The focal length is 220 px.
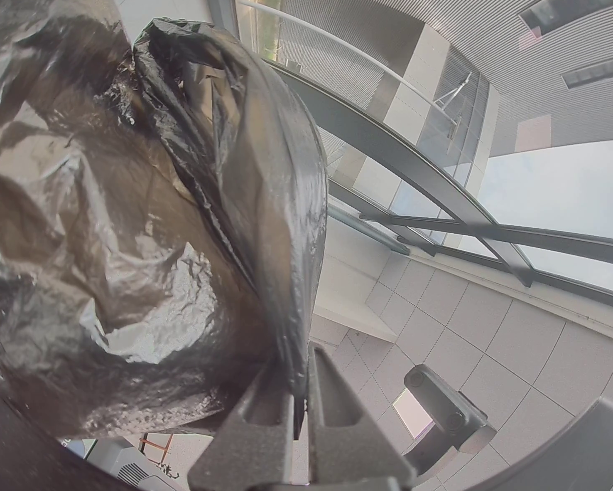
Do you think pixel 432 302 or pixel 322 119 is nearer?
pixel 322 119

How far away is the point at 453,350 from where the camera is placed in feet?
6.661

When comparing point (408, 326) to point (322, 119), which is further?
point (408, 326)

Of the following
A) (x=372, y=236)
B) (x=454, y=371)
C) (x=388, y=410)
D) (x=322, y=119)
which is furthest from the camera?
(x=372, y=236)

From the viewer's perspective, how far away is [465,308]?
2.120 metres

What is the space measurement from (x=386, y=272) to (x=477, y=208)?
2.833 m

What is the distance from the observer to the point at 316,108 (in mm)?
935

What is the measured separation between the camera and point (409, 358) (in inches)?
101.13

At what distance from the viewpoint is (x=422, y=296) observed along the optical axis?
9.308ft

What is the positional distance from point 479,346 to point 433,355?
603 millimetres

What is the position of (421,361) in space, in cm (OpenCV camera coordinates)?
(143.8, 144.4, 235.2)

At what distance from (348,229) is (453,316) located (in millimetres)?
2148

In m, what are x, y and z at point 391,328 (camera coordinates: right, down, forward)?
(1.318, 1.288, 3.134)

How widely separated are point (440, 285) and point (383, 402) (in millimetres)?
1785

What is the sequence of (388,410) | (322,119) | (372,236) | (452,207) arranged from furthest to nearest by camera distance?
1. (372,236)
2. (388,410)
3. (452,207)
4. (322,119)

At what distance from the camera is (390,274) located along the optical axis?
12.310 ft

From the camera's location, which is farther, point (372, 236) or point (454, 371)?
point (372, 236)

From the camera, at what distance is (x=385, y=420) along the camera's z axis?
7.685 feet

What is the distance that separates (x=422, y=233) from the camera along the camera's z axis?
274.3 cm

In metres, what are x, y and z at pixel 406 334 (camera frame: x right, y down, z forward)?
(1.423, 1.268, 2.807)

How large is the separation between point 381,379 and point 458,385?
1.263 m

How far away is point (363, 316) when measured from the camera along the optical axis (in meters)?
3.313

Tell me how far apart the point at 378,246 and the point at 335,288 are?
1.096 m
